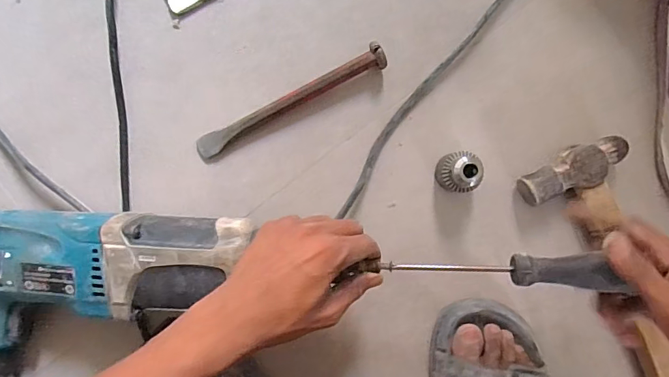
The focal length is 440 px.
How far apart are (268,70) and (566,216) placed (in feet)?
1.097

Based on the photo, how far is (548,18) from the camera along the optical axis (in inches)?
17.65

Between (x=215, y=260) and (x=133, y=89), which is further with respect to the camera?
(x=133, y=89)

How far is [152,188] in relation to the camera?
44.4 cm

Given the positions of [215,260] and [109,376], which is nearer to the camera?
[109,376]

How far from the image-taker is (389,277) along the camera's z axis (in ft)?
1.490

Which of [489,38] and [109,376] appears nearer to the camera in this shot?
[109,376]

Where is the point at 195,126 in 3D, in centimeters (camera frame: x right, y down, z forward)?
(-13.9, -6.2, 44.5)

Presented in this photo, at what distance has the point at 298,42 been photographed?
451 mm

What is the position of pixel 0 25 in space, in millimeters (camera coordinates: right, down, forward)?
(-329, -161, 435)

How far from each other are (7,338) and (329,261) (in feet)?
1.035

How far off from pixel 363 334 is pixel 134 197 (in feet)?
0.888

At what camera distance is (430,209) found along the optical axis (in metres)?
0.459

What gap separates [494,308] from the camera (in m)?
0.436

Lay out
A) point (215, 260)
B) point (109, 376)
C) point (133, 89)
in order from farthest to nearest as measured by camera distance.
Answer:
point (133, 89) > point (215, 260) > point (109, 376)

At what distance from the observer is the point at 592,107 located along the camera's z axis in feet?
1.500

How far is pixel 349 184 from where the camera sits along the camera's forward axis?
448 mm

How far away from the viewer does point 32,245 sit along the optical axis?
37.1 centimetres

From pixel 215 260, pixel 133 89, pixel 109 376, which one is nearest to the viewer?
pixel 109 376

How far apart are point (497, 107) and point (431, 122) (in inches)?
2.78

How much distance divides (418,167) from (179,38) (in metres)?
0.274

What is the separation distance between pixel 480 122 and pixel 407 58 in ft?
0.330

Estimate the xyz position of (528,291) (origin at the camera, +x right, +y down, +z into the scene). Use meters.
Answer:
(0.207, 0.110, 0.472)
